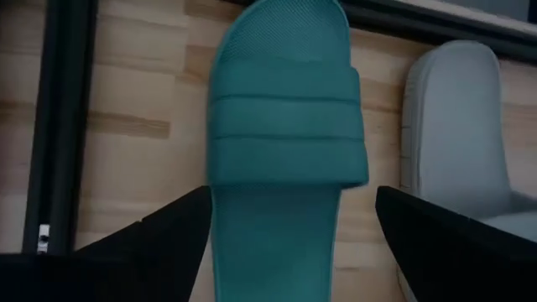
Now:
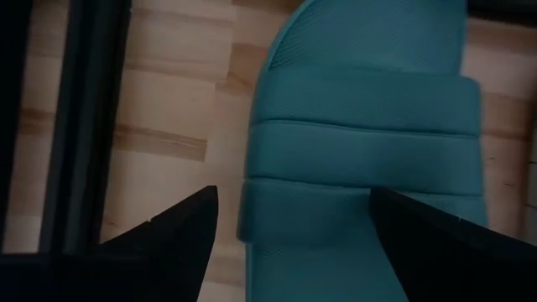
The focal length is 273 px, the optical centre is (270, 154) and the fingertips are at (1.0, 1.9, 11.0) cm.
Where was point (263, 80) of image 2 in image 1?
[216, 71]
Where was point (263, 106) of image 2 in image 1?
[218, 88]
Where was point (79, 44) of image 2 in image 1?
[57, 44]
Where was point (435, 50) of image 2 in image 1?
[332, 51]
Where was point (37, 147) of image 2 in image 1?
[12, 135]
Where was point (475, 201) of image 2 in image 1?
[359, 146]
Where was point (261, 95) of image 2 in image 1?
[215, 80]
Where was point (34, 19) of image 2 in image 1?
[6, 21]
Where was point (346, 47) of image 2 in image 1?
[273, 49]
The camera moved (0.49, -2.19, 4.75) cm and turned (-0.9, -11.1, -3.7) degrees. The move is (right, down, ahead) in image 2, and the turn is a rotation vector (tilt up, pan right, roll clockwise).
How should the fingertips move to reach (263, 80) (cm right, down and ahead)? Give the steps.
In image 1: (216, 71)
Lens distortion: small, but the point shifts too little to triangulate reliably
Estimated depth: about 11.9 cm
Right of the camera = (x - centre x) * depth / focal length = (263 - 270) * 11.9 / 273 = -0.3 cm
Down from the camera = (y - centre y) * depth / focal length = (80 - 154) * 11.9 / 273 = -3.2 cm
From the fingertips = (right, down, depth) - fingertips = (-0.3, -3.2, 11.9) - (1.0, 1.9, 11.0) = (-1.3, -5.1, 0.9) cm
If I closed now, would that point be between the fingertips? no
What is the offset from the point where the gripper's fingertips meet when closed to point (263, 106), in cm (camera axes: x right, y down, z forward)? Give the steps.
In image 1: (218, 88)
Lens distortion: small
With the camera's turn undone = (218, 88) rotated by (0.9, 11.1, 3.7) degrees = (276, 83)
Parallax in y = 83 - 106 = -23 px
Pixels from centre = 83 - 154 = -71 px
Depth = (focal length * move down - pixels from centre * move ahead) / parallax = (273 * (-2.19) - (-71) * 4.75) / (-23) = (-597.87 - (-337.25)) / (-23) = -260.62 / (-23) = 11.3 cm
Right of the camera = (x - centre x) * depth / focal length = (263 - 270) * 11.3 / 273 = -0.3 cm
Down from the camera = (y - centre y) * depth / focal length = (106 - 154) * 11.3 / 273 = -2.0 cm
From the fingertips = (right, down, depth) - fingertips = (-0.3, -2.0, 11.3) - (1.0, 1.9, 11.0) = (-1.3, -3.9, 0.3) cm
If I closed now, would that point be between the fingertips? no
